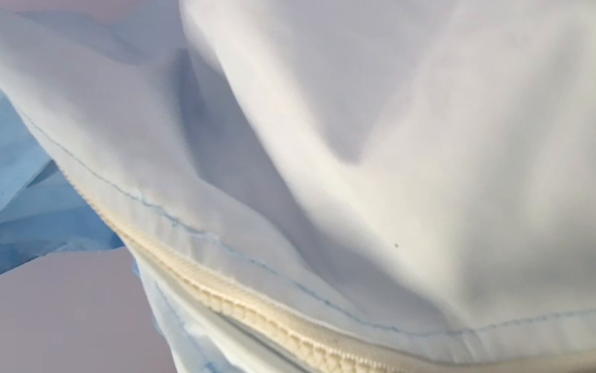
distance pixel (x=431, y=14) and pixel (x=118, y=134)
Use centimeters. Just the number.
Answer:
10.2
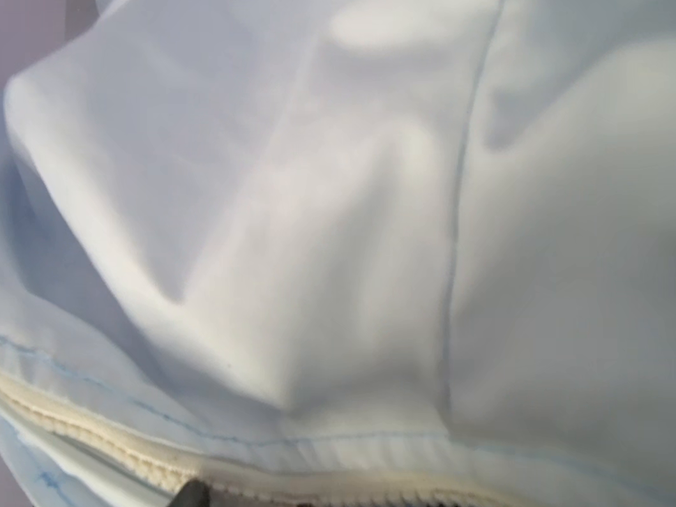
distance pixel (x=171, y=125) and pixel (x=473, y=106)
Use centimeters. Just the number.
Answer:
8.0
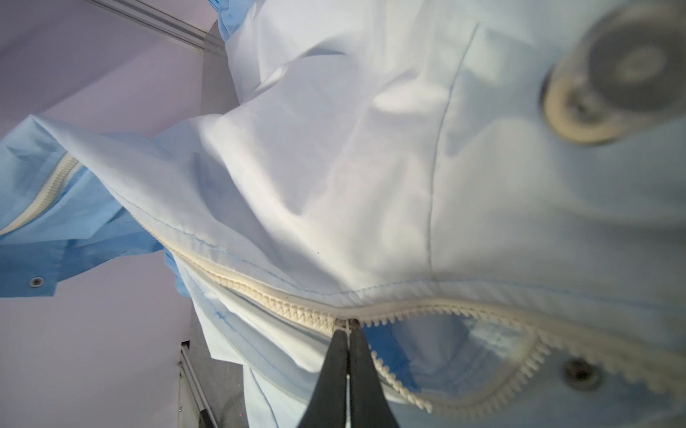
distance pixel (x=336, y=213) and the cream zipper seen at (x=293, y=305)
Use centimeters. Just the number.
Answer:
4.7
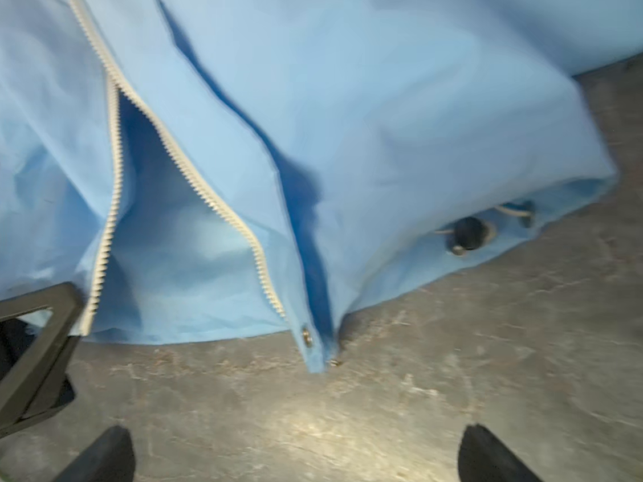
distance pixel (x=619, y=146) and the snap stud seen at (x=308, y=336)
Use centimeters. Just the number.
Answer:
16.5
